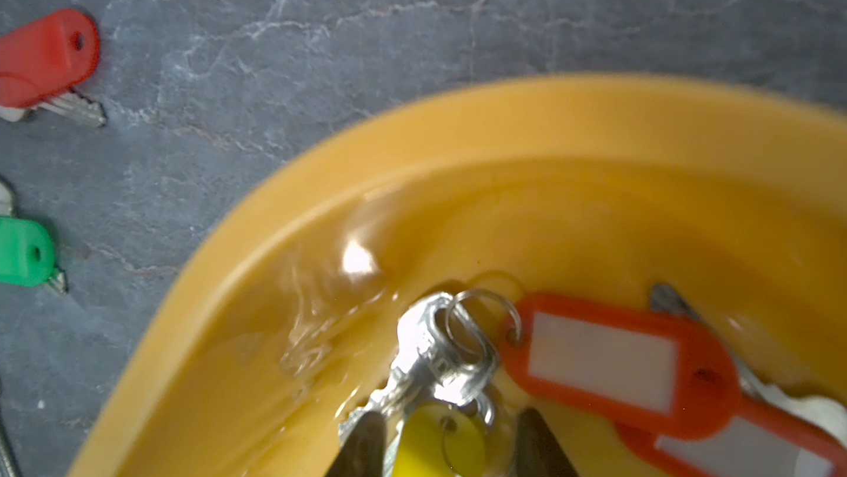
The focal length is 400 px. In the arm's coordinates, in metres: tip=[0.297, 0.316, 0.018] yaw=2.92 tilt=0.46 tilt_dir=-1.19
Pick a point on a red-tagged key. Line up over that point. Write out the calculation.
Red-tagged key: at (640, 368)
Going straight down, the gripper lands at: (455, 412)
Error right in the picture ≈ 0.041 m
Error up in the picture ≈ 0.017 m
Picture right, in the arm's axes = (cos(yaw), sin(yaw)) = (cos(2.92), sin(2.92)) = (-0.976, 0.220)
Picture up, in the arm's axes = (-sin(yaw), cos(yaw)) = (-0.220, -0.976)
Move = error right × picture right + error up × picture up = 0.041 × (-0.976, 0.220) + 0.017 × (-0.220, -0.976) = (-0.044, -0.008) m
Goal = tip + move = (0.297, 0.316) + (-0.044, -0.008) = (0.253, 0.308) m
Distance to move = √((-0.044)² + (-0.008)²) = 0.045 m
Lined up before moving (within 0.02 m)? 0.045 ≥ 0.02, so no
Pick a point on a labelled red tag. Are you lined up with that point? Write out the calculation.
Labelled red tag: at (47, 55)
Going straight down, the gripper lands at: (455, 412)
Error right in the picture ≈ -0.138 m
Error up in the picture ≈ 0.089 m
Picture right, in the arm's axes = (cos(yaw), sin(yaw)) = (cos(2.92), sin(2.92)) = (-0.976, 0.220)
Picture up, in the arm's axes = (-sin(yaw), cos(yaw)) = (-0.220, -0.976)
Move = error right × picture right + error up × picture up = -0.138 × (-0.976, 0.220) + 0.089 × (-0.220, -0.976) = (0.115, -0.117) m
Goal = tip + move = (0.297, 0.316) + (0.115, -0.117) = (0.412, 0.199) m
Distance to move = √(0.115² + (-0.117)²) = 0.164 m
Lined up (within 0.02 m)? 0.164 ≥ 0.02, so no
